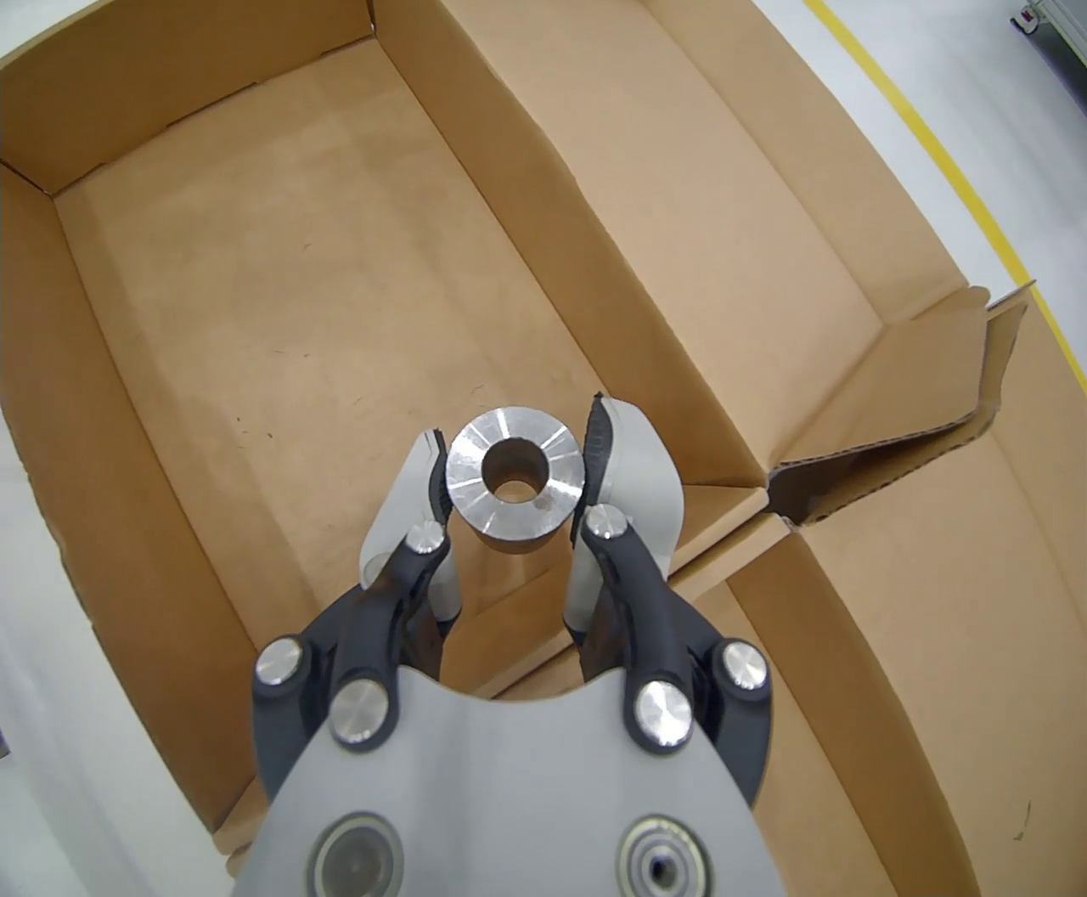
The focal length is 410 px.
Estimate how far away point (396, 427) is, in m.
0.193
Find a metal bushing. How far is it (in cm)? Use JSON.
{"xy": [511, 437], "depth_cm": 11.3}
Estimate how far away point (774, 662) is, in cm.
18.9
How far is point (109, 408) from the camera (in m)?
0.170
